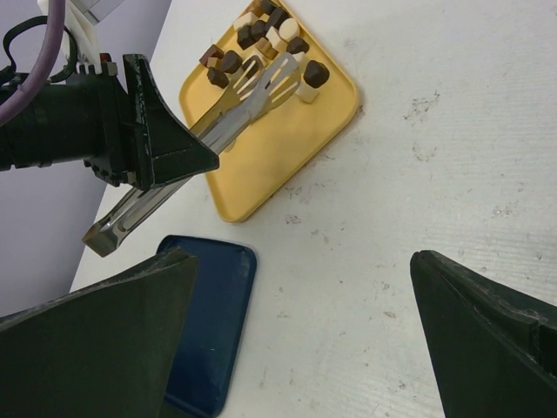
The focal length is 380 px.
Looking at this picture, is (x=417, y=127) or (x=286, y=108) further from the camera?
(x=286, y=108)

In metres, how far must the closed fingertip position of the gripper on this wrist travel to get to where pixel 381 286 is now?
0.196

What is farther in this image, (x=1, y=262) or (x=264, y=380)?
(x=1, y=262)

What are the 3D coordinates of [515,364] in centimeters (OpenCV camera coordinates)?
(4.9, 3.2, 7.4)

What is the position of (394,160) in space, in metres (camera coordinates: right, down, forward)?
(0.110, -0.046, 0.349)

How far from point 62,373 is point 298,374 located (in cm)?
30.7

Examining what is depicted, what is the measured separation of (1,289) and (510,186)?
77.1cm

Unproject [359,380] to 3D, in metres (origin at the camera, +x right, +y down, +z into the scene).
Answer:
(0.068, 0.142, 0.309)

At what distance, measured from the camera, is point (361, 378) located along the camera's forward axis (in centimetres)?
30.9

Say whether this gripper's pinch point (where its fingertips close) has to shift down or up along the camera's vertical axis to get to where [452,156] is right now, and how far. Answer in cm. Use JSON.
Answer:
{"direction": "up", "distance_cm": 6.3}

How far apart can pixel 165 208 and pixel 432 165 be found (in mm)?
395

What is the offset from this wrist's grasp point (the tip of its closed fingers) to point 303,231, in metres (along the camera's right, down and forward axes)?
(0.017, 0.005, 0.247)

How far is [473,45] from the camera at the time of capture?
1.082ft

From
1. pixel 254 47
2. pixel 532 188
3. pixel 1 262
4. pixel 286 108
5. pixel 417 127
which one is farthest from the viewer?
pixel 1 262

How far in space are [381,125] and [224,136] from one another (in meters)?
0.154

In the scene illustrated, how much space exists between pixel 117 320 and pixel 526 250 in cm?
27.1

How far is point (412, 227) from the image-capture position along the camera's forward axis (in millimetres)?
318

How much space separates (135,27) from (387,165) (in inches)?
26.60

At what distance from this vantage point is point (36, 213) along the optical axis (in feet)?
2.287

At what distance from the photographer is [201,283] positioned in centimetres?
46.9

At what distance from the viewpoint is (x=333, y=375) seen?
32.6cm

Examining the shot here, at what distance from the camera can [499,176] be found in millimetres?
283

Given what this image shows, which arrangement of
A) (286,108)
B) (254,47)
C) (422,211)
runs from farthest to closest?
1. (254,47)
2. (286,108)
3. (422,211)

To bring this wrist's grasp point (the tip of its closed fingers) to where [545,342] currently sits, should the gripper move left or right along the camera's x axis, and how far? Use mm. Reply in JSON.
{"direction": "right", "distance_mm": 39}

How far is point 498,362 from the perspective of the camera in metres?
0.081

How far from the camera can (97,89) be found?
0.906 feet

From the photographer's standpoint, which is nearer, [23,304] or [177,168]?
[177,168]
